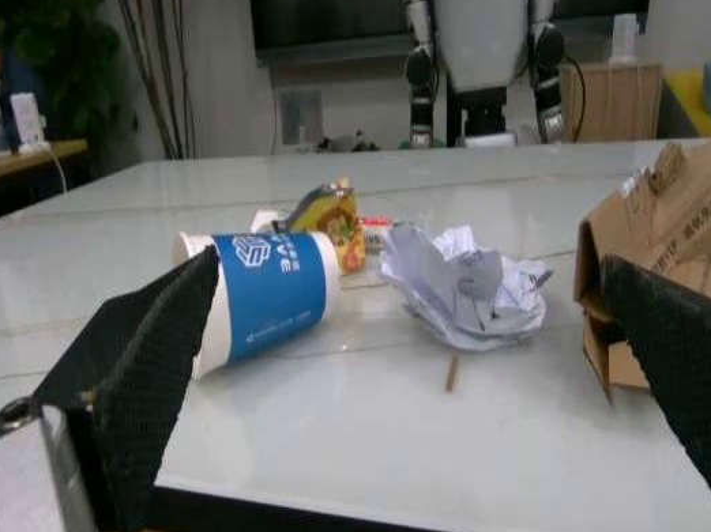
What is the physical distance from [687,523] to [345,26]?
233.8 cm

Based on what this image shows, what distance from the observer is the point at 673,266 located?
0.29 m

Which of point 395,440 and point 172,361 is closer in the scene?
point 172,361

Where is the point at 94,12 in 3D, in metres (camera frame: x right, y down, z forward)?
(-1.537, -1.120, 2.579)

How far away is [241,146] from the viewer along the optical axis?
2.70m

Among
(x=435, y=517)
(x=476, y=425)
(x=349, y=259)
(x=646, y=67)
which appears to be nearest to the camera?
(x=435, y=517)

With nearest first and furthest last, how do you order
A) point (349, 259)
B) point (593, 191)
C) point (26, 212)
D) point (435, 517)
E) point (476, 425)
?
point (435, 517) → point (476, 425) → point (349, 259) → point (593, 191) → point (26, 212)

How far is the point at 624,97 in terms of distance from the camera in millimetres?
1951

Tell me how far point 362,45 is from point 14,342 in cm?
211.0

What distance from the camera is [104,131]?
8.984 feet

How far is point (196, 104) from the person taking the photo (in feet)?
8.85

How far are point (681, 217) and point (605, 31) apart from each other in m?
2.06

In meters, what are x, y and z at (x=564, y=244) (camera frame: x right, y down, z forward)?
(0.206, -0.016, 0.429)

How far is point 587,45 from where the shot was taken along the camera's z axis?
6.827ft

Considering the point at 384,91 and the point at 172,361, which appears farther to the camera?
the point at 384,91

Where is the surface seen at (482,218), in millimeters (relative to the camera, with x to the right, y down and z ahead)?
(150, -42, 515)

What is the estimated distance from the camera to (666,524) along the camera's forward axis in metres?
0.18

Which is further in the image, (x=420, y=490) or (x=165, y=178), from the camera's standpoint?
(x=165, y=178)

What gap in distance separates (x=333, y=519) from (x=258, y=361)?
13.7cm

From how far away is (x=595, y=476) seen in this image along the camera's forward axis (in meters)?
0.21

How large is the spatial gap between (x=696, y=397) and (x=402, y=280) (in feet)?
0.73

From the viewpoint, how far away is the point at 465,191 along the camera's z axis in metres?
0.62

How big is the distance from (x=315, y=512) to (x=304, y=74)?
8.135 feet
